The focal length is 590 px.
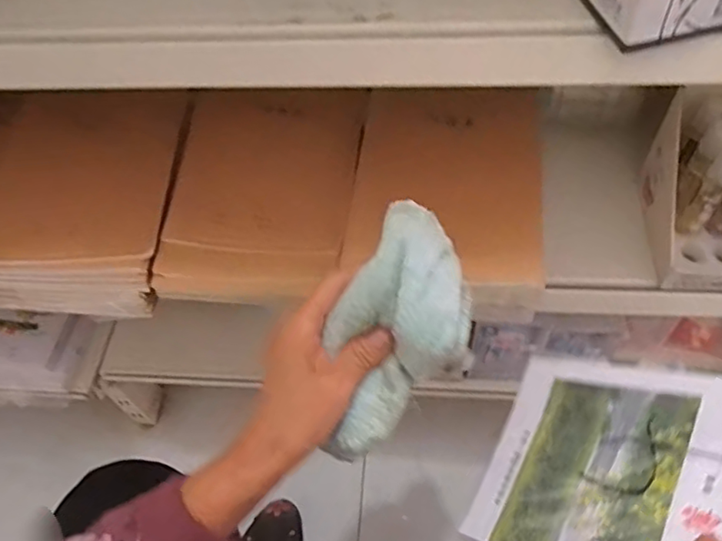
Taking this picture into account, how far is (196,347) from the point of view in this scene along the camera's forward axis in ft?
2.87

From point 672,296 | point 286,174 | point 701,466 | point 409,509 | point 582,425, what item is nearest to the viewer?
point 701,466

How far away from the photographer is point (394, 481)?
0.85 metres

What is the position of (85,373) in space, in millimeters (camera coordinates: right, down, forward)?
(-367, 141, 805)

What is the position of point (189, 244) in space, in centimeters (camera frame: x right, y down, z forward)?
(-16.7, -2.2, 60.0)

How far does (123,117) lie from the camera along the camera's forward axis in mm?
719

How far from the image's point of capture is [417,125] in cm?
66.2

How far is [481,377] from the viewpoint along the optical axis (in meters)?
0.75

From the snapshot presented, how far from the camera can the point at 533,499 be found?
1.256 feet

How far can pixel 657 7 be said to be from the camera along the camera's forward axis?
352mm

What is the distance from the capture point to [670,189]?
0.59 metres

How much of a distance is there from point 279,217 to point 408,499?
46.1cm

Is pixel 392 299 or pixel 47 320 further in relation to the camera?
pixel 47 320

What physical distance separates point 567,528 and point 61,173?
2.172 feet

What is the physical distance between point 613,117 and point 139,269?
533 mm

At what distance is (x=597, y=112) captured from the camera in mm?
679

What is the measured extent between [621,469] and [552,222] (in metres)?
0.42

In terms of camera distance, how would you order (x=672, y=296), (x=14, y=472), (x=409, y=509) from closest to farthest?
1. (x=672, y=296)
2. (x=409, y=509)
3. (x=14, y=472)

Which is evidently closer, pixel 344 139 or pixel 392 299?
pixel 392 299

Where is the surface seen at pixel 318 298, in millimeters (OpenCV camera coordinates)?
(-27, 20, 386)

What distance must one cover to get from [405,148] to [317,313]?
33.3 centimetres

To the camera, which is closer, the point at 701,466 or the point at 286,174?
the point at 701,466

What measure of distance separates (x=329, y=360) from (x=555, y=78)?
0.784 ft
